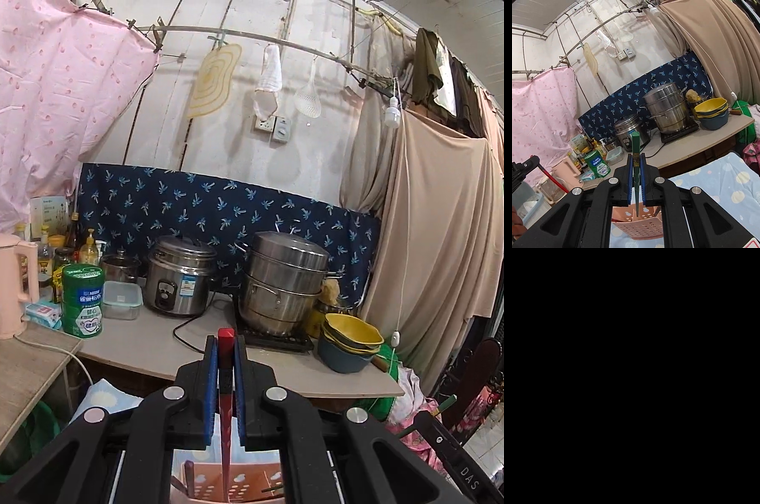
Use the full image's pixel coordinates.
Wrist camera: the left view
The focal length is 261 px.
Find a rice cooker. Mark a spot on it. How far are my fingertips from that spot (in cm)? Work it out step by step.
Where the fingertips would meet: at (224, 342), depth: about 13.1 cm
Rice cooker: at (180, 277), depth: about 85.9 cm
Ahead = object depth - fingertip depth = 85.9 - 13.1 = 72.8 cm
Right of the fingertips: about -14.7 cm
Down from the fingertips: about -2.5 cm
Total distance = sqrt(ahead^2 + right^2 + down^2) = sqrt(72.8^2 + (-14.7)^2 + (-2.5)^2) = 74.3 cm
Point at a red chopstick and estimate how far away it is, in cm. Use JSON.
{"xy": [225, 406], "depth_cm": 11.5}
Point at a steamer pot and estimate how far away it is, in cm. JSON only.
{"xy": [285, 284], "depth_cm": 79.4}
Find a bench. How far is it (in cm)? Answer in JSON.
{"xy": [140, 343], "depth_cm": 71.2}
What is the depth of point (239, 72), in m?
0.998
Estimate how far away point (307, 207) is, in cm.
109.1
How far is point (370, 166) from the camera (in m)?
1.029
